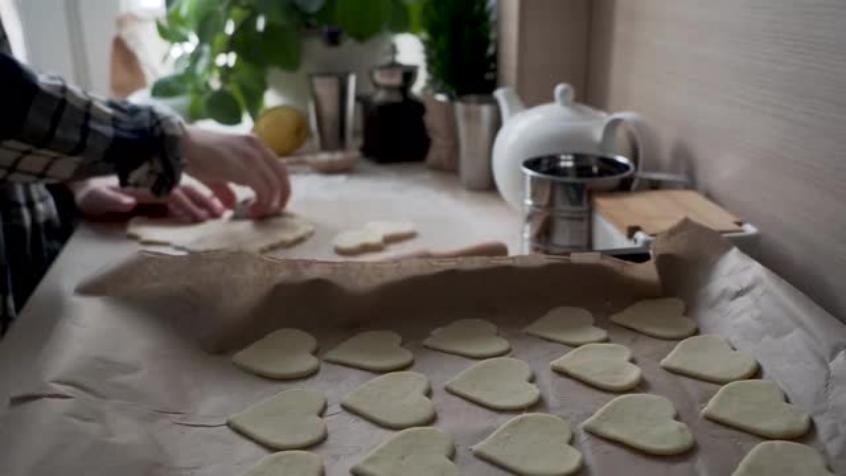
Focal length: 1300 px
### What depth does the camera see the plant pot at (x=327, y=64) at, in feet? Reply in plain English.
7.1 ft.

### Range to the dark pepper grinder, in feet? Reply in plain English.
It's about 6.8 ft away.

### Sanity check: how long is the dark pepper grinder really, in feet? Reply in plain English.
I'd put the dark pepper grinder at 0.6 ft.

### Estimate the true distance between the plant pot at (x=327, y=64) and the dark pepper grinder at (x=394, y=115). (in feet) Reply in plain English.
0.5 ft

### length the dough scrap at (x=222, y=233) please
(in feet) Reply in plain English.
About 0.8 ft, I think.

